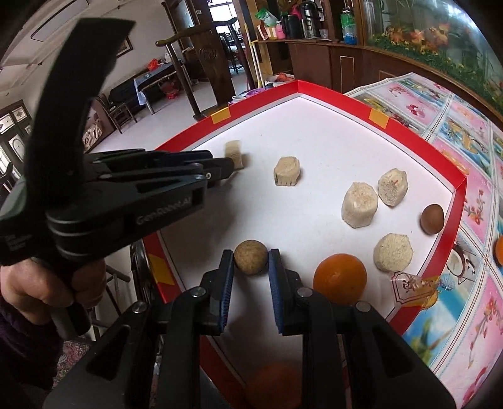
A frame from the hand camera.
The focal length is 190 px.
If we cropped this photo down to only its left half, would the orange near (339, 278) still be in it?
no
To start with the rightmost of the two items in the image, which should the arm pick up, the brown nut near (250, 254) or the orange near (339, 278)?
the orange
